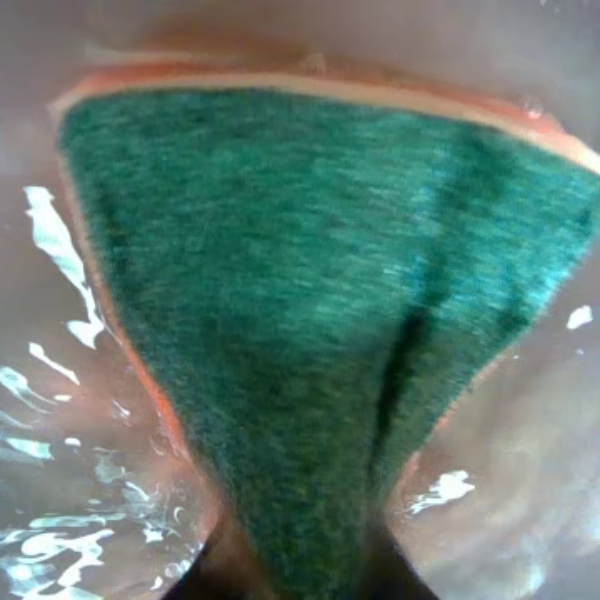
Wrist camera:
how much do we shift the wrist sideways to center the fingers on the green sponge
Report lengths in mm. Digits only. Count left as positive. -6
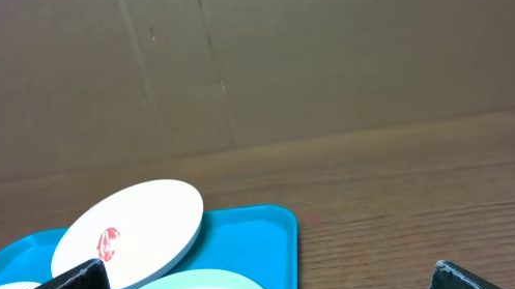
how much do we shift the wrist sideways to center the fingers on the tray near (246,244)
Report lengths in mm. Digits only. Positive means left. 26
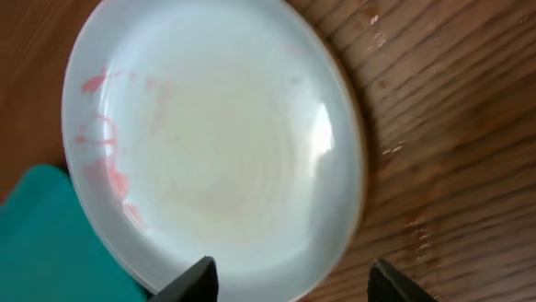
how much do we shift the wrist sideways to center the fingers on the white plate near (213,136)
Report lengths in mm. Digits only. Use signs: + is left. 45
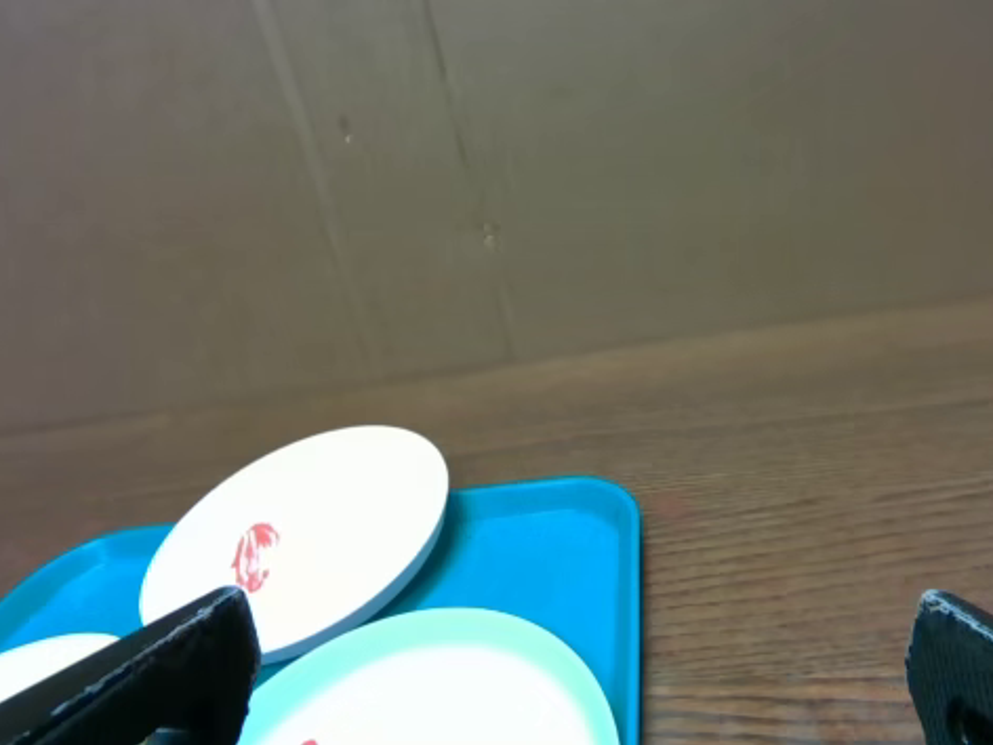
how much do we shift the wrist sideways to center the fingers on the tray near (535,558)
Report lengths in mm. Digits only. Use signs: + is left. 26
